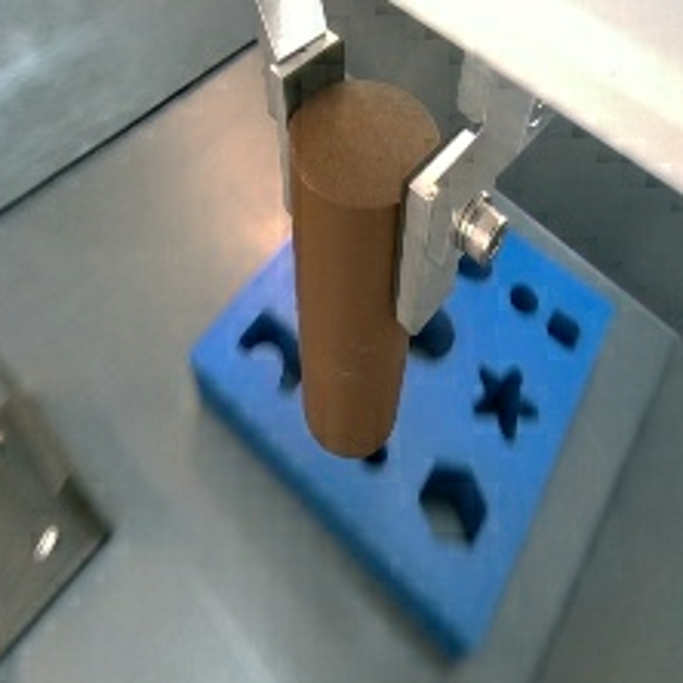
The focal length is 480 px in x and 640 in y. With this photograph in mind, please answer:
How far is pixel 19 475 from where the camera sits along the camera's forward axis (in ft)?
1.103

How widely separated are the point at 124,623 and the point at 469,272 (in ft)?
1.031

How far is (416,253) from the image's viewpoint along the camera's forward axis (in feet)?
0.367

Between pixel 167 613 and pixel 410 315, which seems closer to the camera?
pixel 410 315

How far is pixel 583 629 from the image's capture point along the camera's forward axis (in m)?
0.300

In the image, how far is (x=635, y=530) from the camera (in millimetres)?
323

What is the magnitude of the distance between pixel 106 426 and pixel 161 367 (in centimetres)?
5.2

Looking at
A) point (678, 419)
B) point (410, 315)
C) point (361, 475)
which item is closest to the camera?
point (410, 315)

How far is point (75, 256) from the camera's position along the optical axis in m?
0.427

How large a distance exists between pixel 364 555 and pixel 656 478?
0.701 ft

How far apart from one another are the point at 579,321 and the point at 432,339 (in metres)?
0.111

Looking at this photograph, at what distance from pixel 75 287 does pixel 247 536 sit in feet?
0.753

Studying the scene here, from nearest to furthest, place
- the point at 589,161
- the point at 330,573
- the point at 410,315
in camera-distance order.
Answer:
the point at 410,315, the point at 330,573, the point at 589,161

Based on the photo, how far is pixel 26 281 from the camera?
0.415 metres

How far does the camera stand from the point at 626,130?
65mm

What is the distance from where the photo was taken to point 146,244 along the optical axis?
0.437 metres

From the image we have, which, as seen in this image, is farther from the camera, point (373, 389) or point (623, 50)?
point (373, 389)

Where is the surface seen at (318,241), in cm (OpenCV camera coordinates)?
(-0.6, -1.9, 11.9)

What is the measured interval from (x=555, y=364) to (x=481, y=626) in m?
0.151

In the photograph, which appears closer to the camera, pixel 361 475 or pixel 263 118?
pixel 361 475

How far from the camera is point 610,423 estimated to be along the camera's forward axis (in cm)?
38.2

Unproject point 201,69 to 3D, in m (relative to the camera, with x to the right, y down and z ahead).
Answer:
(-0.159, -0.232, 0.539)

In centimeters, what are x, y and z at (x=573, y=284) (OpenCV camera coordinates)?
(18.3, -3.4, 37.6)
